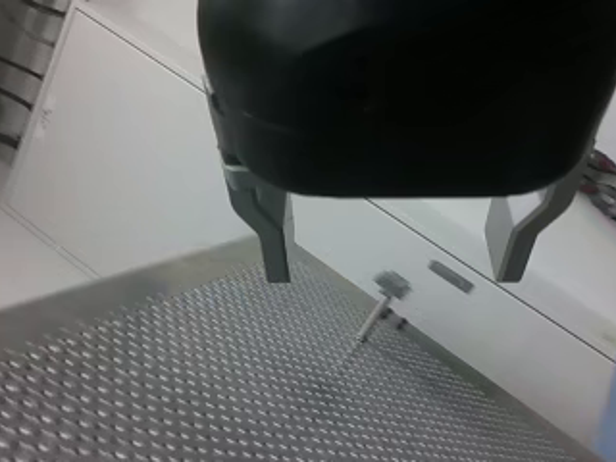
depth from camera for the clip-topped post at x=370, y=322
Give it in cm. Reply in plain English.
The camera sees the clip-topped post at x=370, y=322 at a depth of 82.2 cm.
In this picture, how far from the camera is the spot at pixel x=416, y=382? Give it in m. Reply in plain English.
Relative to the camera, the spot at pixel x=416, y=382 sits at a depth of 0.799 m.
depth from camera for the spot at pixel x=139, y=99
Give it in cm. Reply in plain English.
In this image, the depth of the spot at pixel x=139, y=99 is roughly 168.3 cm.
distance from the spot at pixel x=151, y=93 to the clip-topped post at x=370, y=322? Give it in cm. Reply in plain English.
distance from the spot at pixel x=151, y=93 to the clip-topped post at x=370, y=322 is roughly 111.3 cm
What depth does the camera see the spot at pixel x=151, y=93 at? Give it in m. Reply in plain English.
The spot at pixel x=151, y=93 lies at roughly 1.665 m from the camera.
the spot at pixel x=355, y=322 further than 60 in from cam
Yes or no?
no
